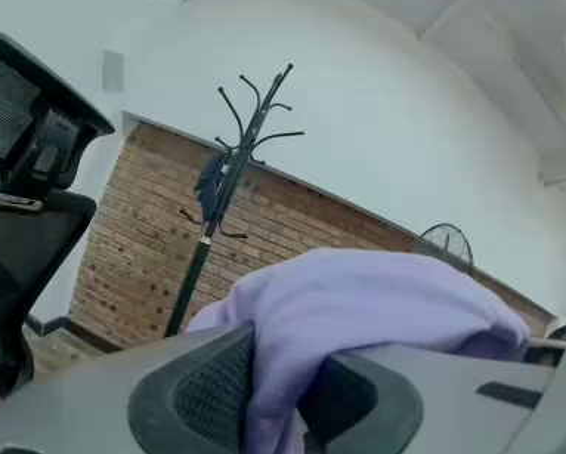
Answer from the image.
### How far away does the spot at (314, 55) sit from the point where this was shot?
Seen from the camera, the spot at (314, 55) lies at a depth of 46.0in.

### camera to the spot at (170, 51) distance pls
Along the camera's viewing axis, the spot at (170, 51) is 38.3in out.

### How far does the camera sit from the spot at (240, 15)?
The distance between the lens and the spot at (240, 15) is 41.9in.

